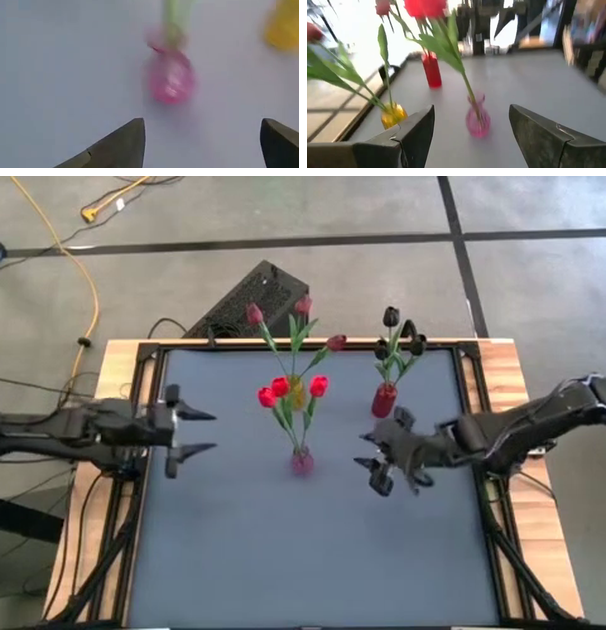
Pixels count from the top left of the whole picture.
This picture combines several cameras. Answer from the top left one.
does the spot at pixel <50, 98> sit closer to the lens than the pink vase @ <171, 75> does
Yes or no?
no
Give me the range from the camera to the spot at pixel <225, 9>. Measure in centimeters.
approx. 40.4 centimeters
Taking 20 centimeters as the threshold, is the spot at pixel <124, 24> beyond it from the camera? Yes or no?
yes
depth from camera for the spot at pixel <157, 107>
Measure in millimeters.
approx. 331 millimeters
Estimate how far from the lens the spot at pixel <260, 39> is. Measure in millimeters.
approx. 365 millimeters
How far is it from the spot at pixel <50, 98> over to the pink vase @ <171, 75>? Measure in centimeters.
approx. 17.4 centimeters
